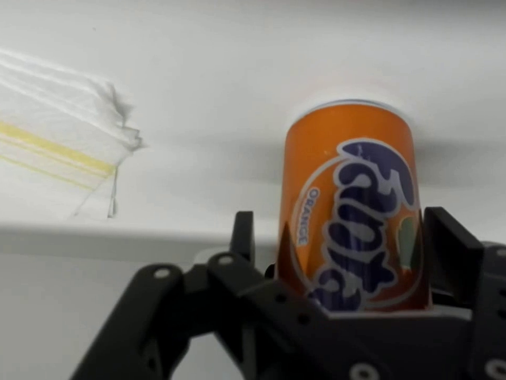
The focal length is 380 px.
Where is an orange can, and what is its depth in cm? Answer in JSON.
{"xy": [349, 200], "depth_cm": 13.5}
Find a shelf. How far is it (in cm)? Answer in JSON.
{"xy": [201, 174], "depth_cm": 22.3}
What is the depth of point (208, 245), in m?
0.333
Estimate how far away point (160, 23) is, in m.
0.132
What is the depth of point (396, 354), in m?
0.082
